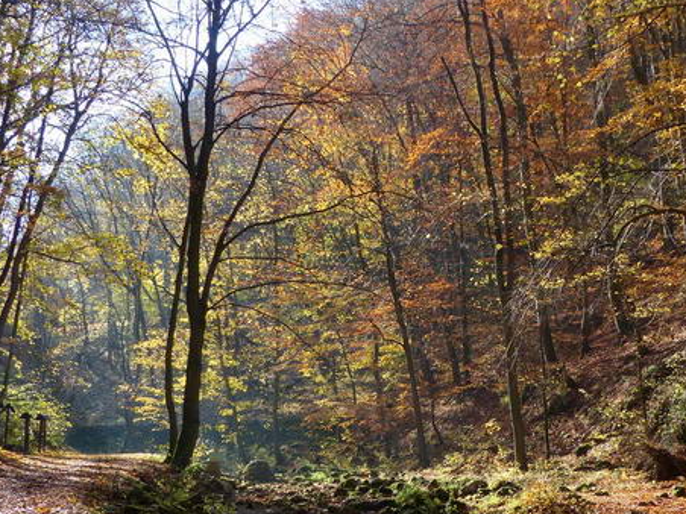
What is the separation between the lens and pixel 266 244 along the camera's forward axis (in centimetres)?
3495

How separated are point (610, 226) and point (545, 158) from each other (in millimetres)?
9547

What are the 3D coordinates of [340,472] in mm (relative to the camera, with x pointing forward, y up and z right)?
(19175, -5586, -38)

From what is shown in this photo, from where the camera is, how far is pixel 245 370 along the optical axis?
33.7 meters

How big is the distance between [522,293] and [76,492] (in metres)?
6.99

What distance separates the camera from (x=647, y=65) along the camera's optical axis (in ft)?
69.7

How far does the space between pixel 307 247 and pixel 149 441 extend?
21574 mm

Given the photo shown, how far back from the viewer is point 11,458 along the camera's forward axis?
1694cm

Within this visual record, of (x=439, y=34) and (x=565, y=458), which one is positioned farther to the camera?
(x=439, y=34)

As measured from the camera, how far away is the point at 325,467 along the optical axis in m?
22.4

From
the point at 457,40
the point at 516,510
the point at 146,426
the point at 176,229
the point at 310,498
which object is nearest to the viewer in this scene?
the point at 516,510

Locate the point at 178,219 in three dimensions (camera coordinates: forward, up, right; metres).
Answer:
(28.78, 1.42, -6.14)

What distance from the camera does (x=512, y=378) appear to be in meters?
14.6

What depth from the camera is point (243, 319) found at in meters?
31.8

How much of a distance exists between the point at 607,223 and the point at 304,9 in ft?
44.8

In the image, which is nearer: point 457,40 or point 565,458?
point 565,458

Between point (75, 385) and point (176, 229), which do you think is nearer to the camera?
point (176, 229)

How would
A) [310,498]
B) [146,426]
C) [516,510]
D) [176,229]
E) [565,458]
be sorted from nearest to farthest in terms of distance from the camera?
[516,510], [310,498], [565,458], [176,229], [146,426]

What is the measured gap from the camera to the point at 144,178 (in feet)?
71.3

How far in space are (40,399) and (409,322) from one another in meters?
11.9

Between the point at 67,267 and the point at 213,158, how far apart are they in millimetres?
9563

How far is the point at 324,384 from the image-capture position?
1175 inches

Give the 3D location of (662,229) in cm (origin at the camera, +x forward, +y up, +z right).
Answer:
(1390, 54, 620)
